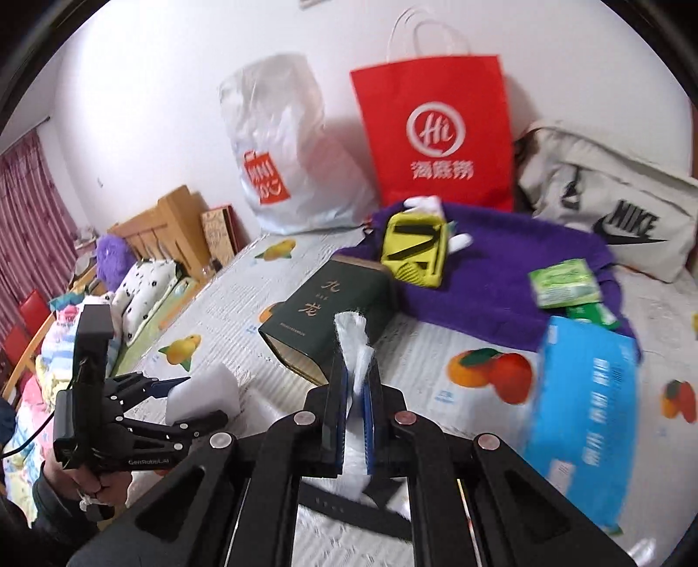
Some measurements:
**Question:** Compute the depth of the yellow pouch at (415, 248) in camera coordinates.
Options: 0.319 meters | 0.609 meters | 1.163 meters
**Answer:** 0.319 meters

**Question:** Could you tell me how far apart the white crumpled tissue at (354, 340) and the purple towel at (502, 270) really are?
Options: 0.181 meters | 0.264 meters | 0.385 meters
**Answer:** 0.264 meters

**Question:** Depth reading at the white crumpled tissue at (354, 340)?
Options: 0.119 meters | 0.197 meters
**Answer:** 0.119 meters

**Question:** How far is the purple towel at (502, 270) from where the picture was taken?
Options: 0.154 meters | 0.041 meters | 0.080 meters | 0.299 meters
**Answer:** 0.299 meters

